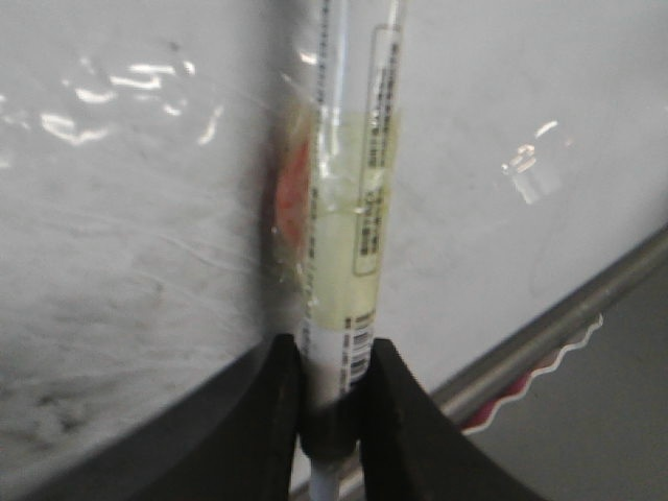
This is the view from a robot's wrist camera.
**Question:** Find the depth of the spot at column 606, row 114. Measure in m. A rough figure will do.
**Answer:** roughly 0.20 m

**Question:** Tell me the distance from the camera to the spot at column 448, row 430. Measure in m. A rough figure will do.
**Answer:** roughly 0.08 m

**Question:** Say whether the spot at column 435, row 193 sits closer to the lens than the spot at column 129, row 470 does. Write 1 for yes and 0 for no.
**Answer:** 0

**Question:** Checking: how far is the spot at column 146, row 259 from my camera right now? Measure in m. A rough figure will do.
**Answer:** roughly 0.11 m

